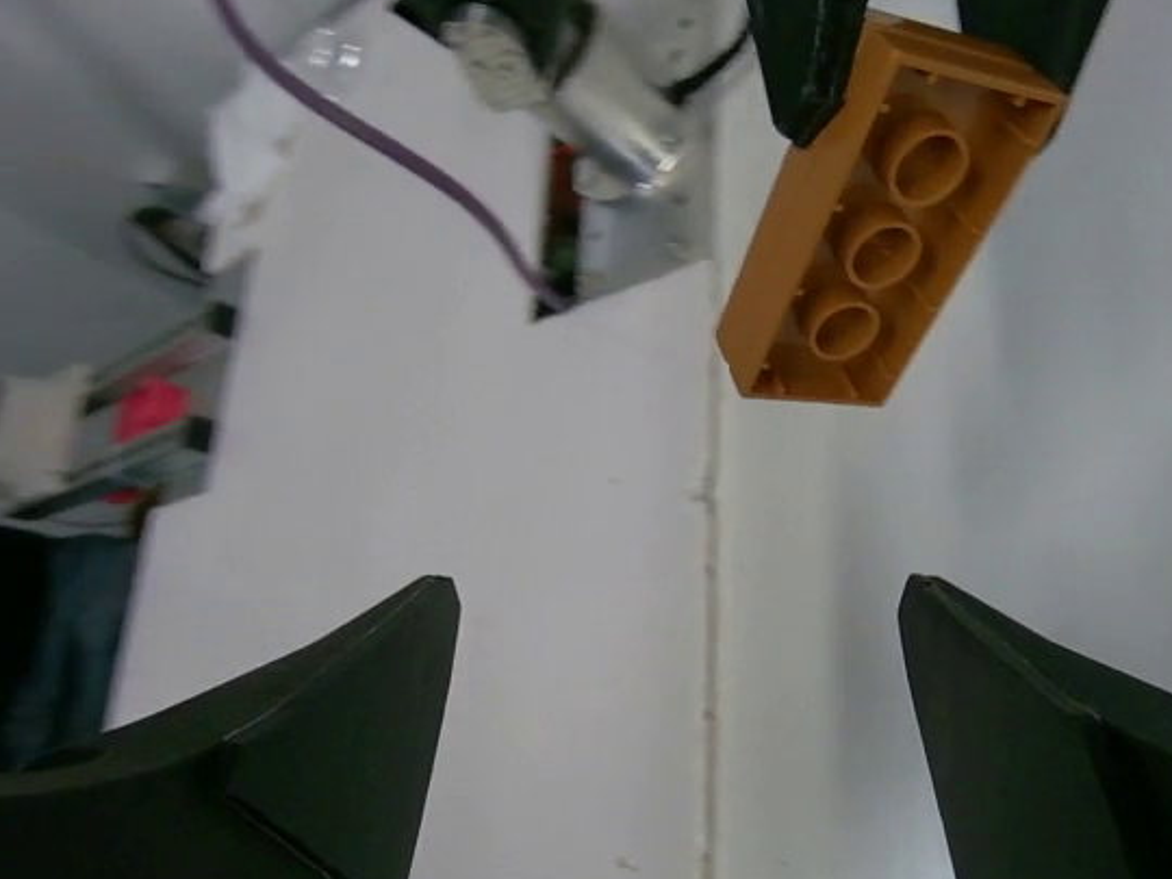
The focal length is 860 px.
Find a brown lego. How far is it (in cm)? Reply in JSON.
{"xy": [877, 213], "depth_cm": 13.5}
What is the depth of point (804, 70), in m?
0.124
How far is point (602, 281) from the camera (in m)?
0.476
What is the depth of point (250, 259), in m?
0.783
